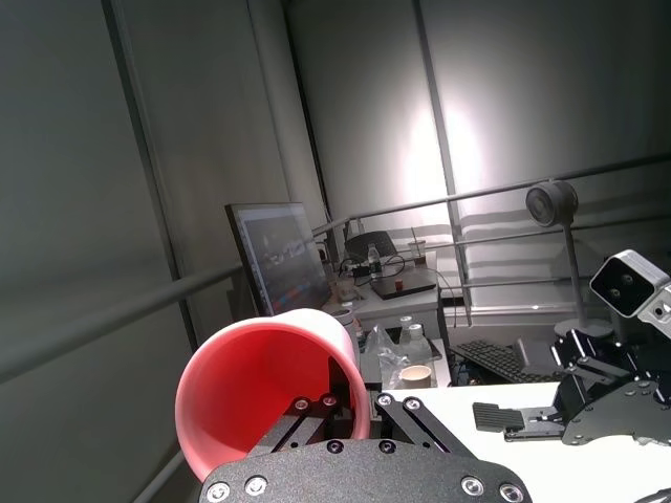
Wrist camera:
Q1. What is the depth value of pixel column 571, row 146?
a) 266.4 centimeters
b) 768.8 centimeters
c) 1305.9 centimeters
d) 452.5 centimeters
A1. a

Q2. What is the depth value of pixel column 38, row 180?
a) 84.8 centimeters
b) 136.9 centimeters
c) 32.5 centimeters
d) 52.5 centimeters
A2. a

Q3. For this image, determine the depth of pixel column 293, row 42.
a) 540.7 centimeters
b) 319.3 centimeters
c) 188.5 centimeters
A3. b

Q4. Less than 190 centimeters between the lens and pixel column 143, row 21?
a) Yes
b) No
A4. a

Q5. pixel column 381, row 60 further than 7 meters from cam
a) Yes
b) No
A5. b

